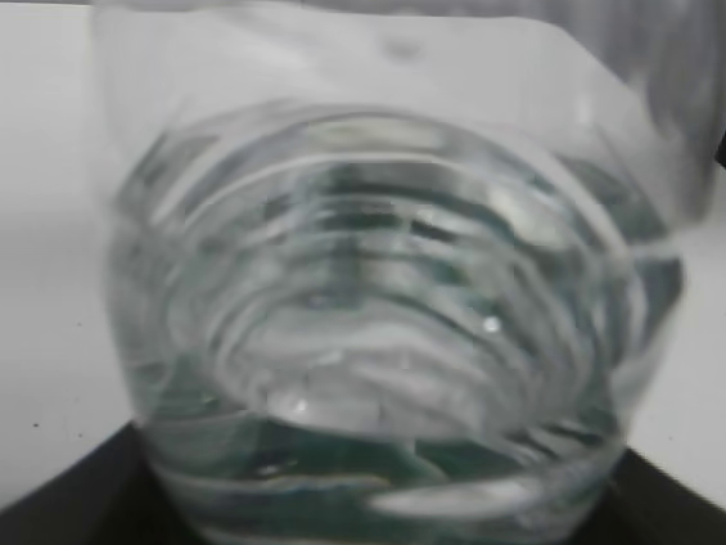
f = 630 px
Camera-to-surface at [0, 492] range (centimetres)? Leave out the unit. 14.7
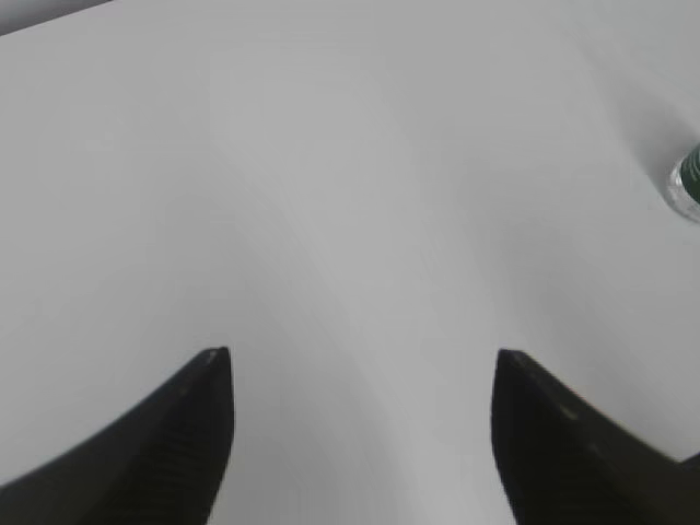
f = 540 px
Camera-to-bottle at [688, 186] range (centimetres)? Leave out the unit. 39.8
